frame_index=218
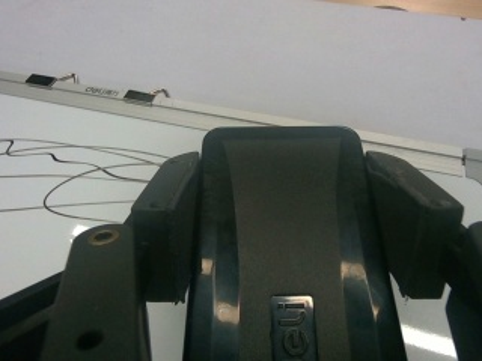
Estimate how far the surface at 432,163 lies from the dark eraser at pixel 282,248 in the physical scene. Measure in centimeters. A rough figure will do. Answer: 12 cm
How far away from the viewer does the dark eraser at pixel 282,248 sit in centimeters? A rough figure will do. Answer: 8 cm
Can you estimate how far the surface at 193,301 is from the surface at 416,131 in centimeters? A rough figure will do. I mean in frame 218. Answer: 16 cm
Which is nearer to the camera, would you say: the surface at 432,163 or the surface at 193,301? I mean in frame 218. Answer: the surface at 193,301
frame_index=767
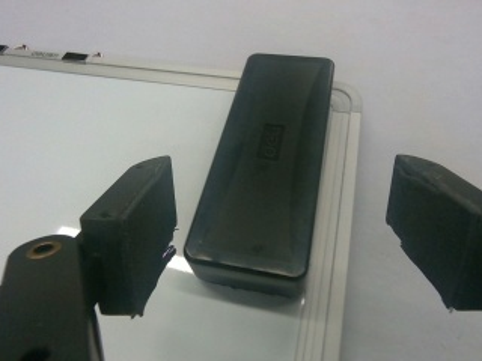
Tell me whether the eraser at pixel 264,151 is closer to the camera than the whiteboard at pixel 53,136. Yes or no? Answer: yes
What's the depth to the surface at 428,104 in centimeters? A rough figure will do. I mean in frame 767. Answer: 21 cm
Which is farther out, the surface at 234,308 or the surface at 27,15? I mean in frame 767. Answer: the surface at 27,15
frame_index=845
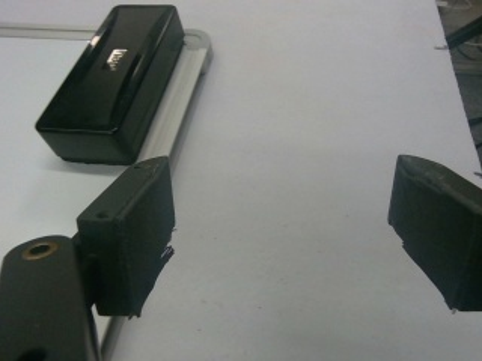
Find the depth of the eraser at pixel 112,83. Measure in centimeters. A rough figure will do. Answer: 20 cm
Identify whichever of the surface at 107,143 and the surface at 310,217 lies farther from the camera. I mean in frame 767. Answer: the surface at 107,143
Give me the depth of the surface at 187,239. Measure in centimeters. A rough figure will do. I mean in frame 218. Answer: 8 cm
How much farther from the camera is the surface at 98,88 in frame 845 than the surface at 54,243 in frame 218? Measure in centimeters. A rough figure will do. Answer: 4 cm
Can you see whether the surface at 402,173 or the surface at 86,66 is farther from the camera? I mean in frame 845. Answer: the surface at 86,66
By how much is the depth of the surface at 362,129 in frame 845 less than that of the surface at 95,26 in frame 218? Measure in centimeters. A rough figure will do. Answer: 5 cm
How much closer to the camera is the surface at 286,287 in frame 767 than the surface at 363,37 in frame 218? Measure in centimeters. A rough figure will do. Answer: 10 cm
